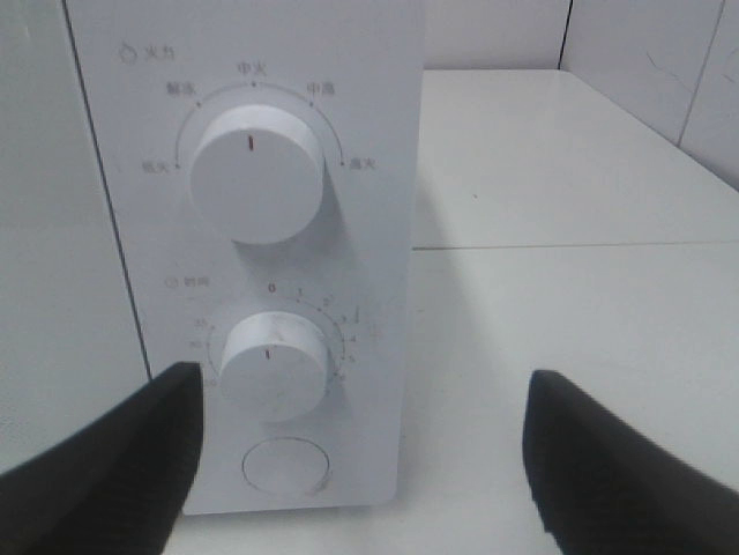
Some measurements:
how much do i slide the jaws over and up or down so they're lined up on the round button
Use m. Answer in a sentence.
Lining up the fingers on the round button means moving them 0.032 metres to the left and 0.094 metres down.
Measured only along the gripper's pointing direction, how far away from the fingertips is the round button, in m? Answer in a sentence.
The axial distance from the jaws to the round button is 0.092 metres.
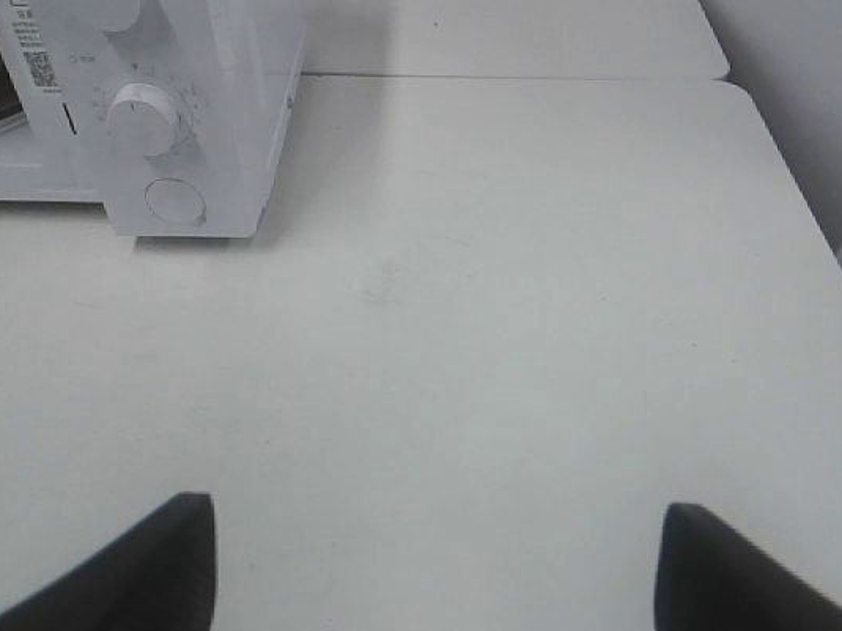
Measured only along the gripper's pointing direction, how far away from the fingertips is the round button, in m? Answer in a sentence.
The axial distance from the jaws to the round button is 0.400 metres.
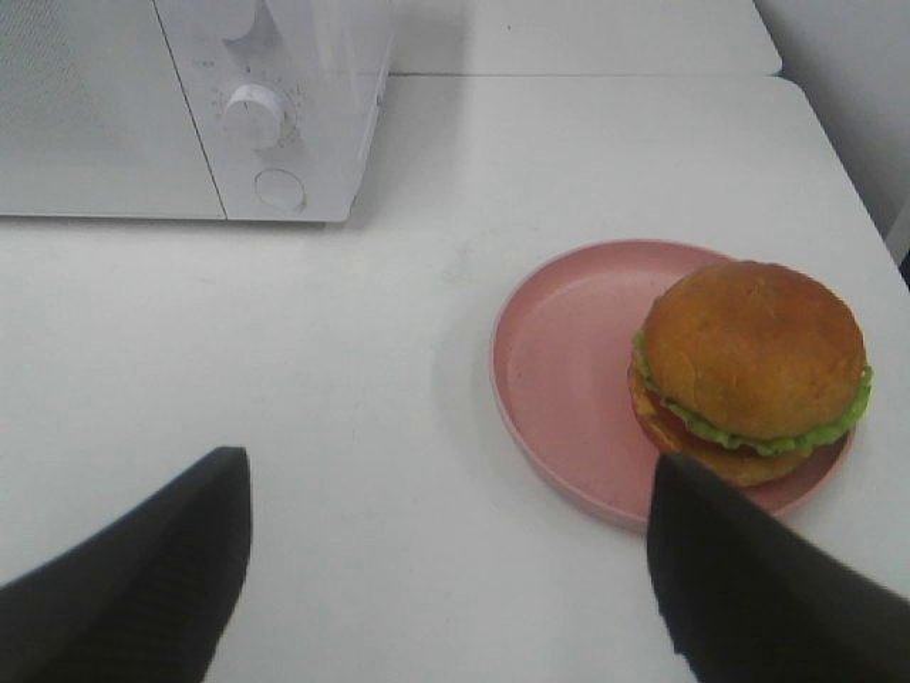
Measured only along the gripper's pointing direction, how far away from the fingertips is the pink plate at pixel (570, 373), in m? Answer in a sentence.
The axial distance from the jaws to the pink plate is 0.293 metres.
